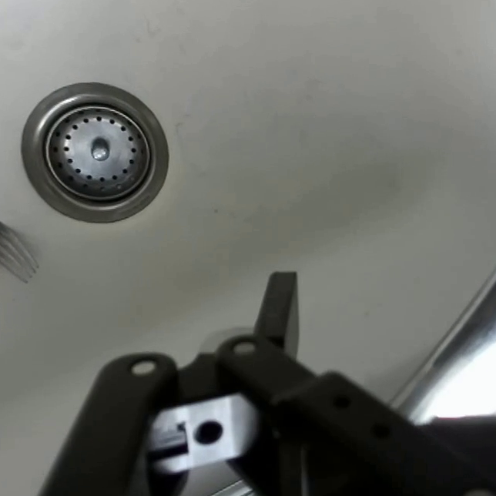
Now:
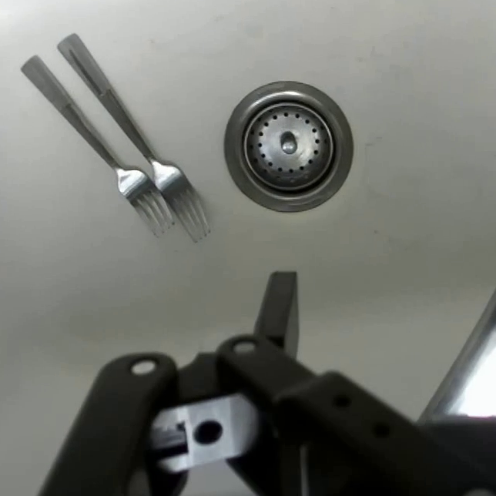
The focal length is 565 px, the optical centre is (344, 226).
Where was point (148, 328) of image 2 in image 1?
[10, 387]
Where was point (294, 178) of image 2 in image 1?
[120, 183]
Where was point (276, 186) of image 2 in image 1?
[101, 197]
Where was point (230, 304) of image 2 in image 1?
[91, 333]
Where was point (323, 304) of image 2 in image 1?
[188, 300]
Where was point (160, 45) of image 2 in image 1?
out of view
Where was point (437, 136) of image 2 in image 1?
[245, 96]
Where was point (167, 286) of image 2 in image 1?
[15, 337]
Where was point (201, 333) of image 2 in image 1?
[70, 373]
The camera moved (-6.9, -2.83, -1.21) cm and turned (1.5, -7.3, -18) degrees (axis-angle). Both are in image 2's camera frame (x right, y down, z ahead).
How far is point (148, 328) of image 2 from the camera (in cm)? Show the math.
In image 1: (10, 387)
Lens distortion: small
Corrected for the turn = (10, 387) rotated by (-1.5, 7.3, 18) degrees = (66, 298)
Parallax in x = 66 - 148 = -82 px
Pixels from centre = 66 - 344 = -278 px
Depth = (focal length * move right - pixels from centre * move ahead) / parallax = (565 * (-6.9) - (-278) * (-1.21)) / (-82) = (-3898.5 - 336.38) / (-82) = -4234.88 / (-82) = 51.6 cm
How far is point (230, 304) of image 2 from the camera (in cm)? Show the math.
In image 1: (91, 333)
Lens distortion: small
Corrected for the turn = (91, 333) rotated by (-1.5, 7.3, 18) degrees = (150, 274)
Parallax in x = 150 - 230 = -80 px
Pixels from centre = 150 - 344 = -194 px
Depth = (focal length * move right - pixels from centre * move ahead) / parallax = (565 * (-6.9) - (-194) * (-1.21)) / (-80) = (-3898.5 - 234.74) / (-80) = -4133.24 / (-80) = 51.7 cm
